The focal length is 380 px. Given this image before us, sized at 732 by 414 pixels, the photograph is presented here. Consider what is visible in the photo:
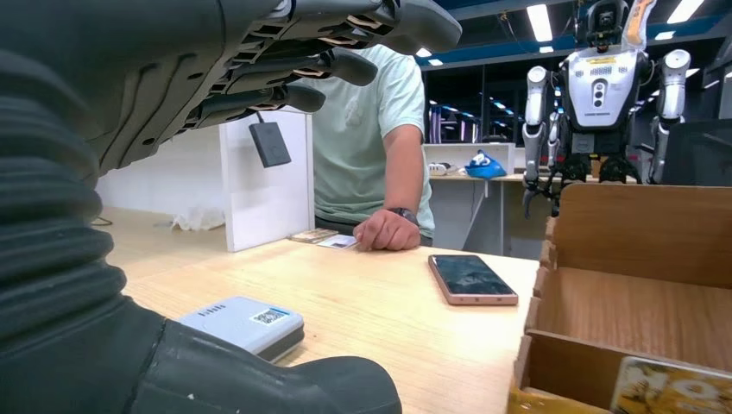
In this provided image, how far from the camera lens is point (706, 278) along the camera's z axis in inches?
9.35

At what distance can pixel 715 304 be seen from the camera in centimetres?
22.5

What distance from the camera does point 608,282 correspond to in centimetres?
25.4

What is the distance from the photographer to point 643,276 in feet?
0.831

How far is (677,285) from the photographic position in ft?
0.800

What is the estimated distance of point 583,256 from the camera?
265 mm

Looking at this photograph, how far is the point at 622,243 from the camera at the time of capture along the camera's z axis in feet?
0.830
